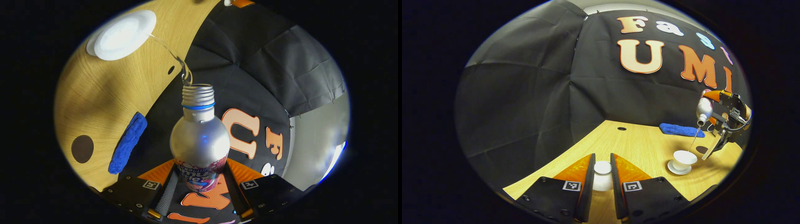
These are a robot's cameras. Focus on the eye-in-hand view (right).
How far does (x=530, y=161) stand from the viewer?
348 millimetres

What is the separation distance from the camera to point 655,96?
0.625 metres

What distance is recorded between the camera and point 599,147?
36.7cm

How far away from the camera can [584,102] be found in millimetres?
747

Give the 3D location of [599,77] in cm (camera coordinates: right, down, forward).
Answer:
(-2.9, -31.0, 70.3)

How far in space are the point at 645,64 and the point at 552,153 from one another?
92.8 centimetres

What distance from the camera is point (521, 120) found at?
327 millimetres

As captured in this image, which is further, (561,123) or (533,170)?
(561,123)

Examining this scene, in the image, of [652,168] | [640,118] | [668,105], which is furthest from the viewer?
[640,118]

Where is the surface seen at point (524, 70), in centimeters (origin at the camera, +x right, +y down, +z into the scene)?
(-33.6, -20.9, 28.9)

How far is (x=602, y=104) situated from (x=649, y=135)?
41.7 cm

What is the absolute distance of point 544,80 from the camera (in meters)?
0.431

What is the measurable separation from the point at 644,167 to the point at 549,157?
0.545m

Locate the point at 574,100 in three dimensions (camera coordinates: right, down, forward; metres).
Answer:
(-0.216, -0.120, 0.729)

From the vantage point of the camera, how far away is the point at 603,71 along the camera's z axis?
2.283 ft

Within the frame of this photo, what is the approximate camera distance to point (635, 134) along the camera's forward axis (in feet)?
1.804

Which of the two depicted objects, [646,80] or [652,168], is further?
[646,80]

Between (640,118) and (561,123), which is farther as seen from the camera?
(640,118)

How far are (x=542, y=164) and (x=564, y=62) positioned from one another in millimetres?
736

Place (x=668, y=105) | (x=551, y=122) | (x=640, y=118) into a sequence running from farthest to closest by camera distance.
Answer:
(x=640, y=118) → (x=668, y=105) → (x=551, y=122)

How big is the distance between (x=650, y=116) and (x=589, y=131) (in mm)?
494

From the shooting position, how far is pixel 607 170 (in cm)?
10.3

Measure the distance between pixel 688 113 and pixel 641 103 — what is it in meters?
0.390
